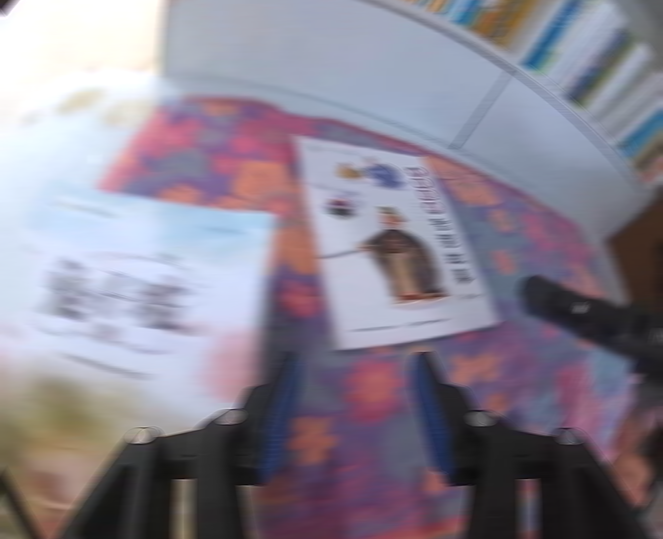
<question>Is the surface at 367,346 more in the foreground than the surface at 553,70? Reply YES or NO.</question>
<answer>YES</answer>
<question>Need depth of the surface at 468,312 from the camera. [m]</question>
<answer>around 0.256 m</answer>
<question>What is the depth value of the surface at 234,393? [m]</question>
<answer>around 0.115 m</answer>
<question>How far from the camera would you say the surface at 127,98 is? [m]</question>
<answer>around 0.306 m</answer>
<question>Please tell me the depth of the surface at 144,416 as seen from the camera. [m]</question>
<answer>around 0.098 m</answer>
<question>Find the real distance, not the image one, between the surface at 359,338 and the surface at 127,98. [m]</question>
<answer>around 0.432 m</answer>
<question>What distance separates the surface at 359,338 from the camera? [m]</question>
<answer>around 0.213 m</answer>
